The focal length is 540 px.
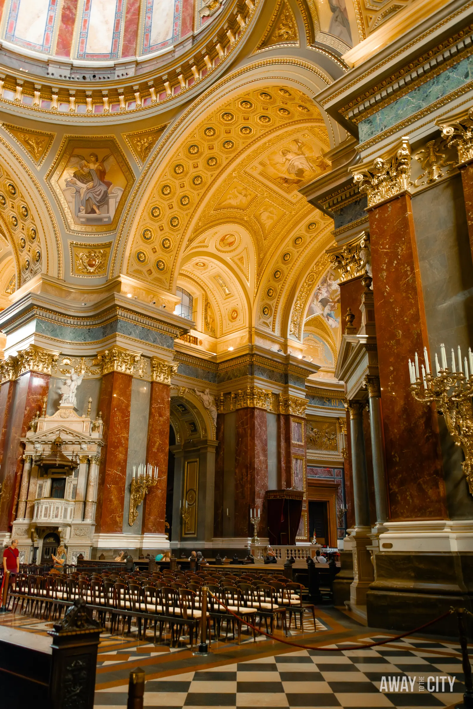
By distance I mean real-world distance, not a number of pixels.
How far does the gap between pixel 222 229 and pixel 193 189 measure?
2705 mm

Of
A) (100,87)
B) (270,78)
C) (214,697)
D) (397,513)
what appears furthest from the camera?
(100,87)

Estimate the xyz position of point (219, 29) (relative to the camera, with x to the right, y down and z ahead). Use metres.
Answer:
(-0.48, -9.15, 15.33)

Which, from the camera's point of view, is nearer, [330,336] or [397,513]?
[397,513]

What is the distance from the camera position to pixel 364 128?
9.01 m

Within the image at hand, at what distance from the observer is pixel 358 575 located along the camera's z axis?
929cm

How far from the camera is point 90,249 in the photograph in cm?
1848

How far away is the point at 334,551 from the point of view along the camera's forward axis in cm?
2209

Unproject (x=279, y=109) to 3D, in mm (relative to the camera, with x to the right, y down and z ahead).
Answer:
(1243, -7128, 15859)

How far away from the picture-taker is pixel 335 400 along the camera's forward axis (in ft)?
86.6

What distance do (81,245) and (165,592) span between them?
14.1 m

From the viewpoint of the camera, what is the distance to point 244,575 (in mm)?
9164

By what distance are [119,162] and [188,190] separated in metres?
2.47

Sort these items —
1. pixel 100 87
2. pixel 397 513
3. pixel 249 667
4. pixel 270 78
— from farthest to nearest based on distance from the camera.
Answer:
pixel 100 87 > pixel 270 78 > pixel 397 513 > pixel 249 667

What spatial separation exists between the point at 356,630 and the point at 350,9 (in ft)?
33.4

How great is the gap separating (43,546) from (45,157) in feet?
39.9

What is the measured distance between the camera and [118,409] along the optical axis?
53.4 ft

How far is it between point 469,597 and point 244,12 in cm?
1459

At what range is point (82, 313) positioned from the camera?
57.7 feet

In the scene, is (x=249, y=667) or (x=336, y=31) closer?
(x=249, y=667)

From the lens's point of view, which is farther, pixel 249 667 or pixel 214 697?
pixel 249 667

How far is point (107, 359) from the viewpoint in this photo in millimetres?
16797

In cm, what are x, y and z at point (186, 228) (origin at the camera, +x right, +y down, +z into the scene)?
(-177, -444, 1917)
